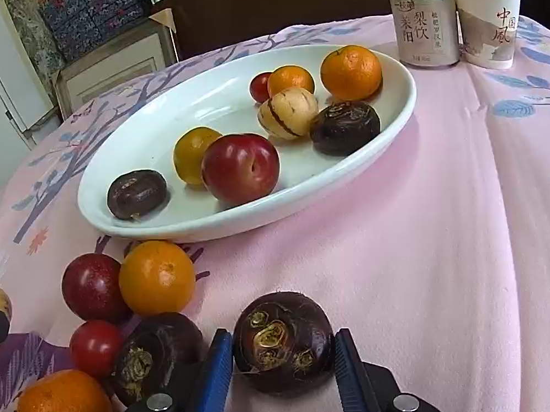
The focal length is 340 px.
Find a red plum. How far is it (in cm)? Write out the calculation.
Position in the image: (240, 167)
Opposite edges: (203, 180), (278, 155)
Size in the image = √((278 - 203)² + (180 - 155)²) = 79 px
Physical size ≈ 4.1 cm
Depth = focal length · physical size / size in the image = 340 · 4.1 / 79 = 17.6 cm
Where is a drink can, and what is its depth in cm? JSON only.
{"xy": [425, 21], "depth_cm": 23.5}
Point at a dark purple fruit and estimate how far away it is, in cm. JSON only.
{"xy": [283, 342], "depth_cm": 11.3}
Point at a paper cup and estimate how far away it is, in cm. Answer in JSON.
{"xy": [488, 23], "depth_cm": 21.1}
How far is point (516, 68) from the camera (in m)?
0.233
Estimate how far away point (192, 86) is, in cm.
31.0
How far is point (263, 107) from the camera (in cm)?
20.2
